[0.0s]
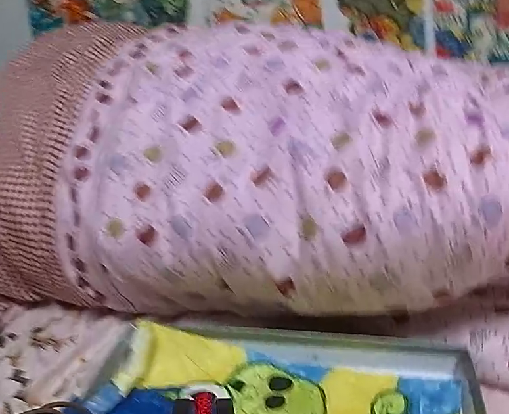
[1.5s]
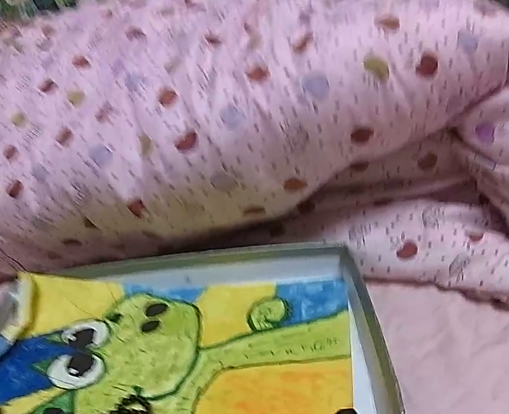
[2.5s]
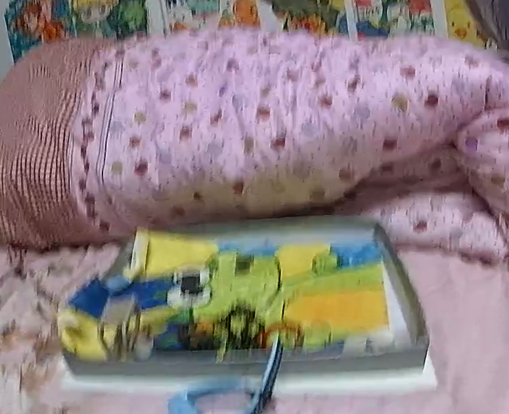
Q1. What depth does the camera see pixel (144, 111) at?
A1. 22.5 inches.

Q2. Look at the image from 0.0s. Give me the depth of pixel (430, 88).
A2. 14.5 inches.

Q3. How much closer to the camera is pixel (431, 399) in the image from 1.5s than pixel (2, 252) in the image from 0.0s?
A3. 7.8 inches.

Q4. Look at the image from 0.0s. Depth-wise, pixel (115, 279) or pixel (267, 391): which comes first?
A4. Pixel (267, 391).

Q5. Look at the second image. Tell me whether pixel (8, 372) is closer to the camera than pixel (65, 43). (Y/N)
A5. Y.

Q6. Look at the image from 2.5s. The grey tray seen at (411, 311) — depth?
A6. 14.6 inches.

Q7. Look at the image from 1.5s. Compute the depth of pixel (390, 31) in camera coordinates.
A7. 10.9 inches.

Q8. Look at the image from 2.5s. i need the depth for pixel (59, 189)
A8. 22.2 inches.

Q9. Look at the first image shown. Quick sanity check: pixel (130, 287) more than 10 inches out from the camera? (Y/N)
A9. Y.

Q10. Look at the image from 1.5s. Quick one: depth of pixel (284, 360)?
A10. 11.4 inches.

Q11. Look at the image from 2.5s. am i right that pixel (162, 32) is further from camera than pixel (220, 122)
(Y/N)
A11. Y.

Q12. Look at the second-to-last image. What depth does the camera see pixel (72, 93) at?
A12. 14.5 inches.

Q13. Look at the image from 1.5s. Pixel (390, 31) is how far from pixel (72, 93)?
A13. 11.6 inches.

